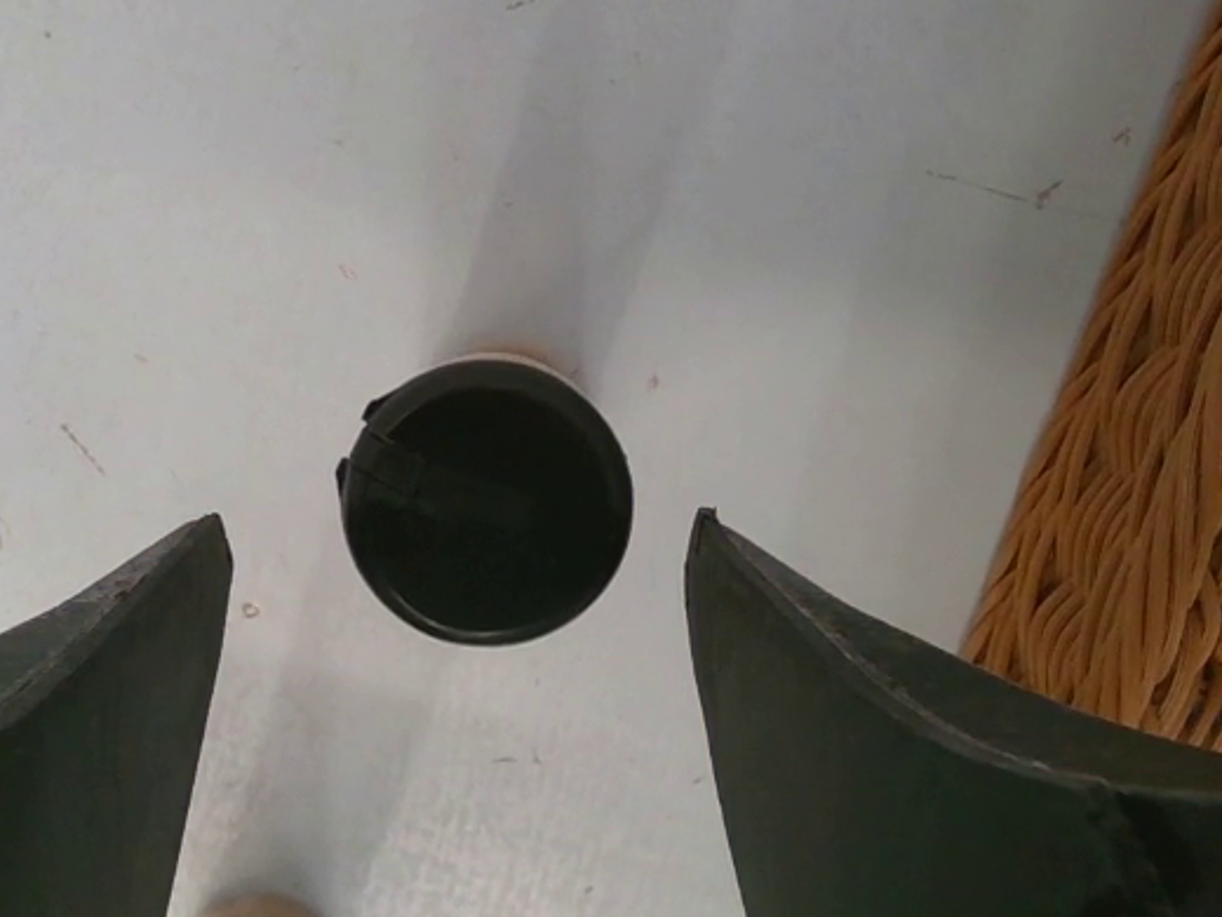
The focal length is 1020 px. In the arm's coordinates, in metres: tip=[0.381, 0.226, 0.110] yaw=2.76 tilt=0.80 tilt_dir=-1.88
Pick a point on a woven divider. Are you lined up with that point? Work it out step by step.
Woven divider: at (1117, 628)
Going straight down, the gripper lands at: (452, 545)
Offset right in the picture ≈ 0.118 m
Offset up in the picture ≈ -0.023 m
Picture right, in the arm's axes = (cos(yaw), sin(yaw)) = (cos(2.76), sin(2.76)) = (-0.928, 0.372)
Picture up, in the arm's axes = (-sin(yaw), cos(yaw)) = (-0.372, -0.928)
Move = offset right × picture right + offset up × picture up = 0.118 × (-0.928, 0.372) + (-0.023) × (-0.372, -0.928) = (-0.101, 0.065) m
New position = tip + move = (0.381, 0.226) + (-0.101, 0.065) = (0.280, 0.291) m
Distance to move = √((-0.101)² + 0.065²) = 0.120 m
Lined up (within 0.02 m)? 0.120 ≥ 0.02, so no
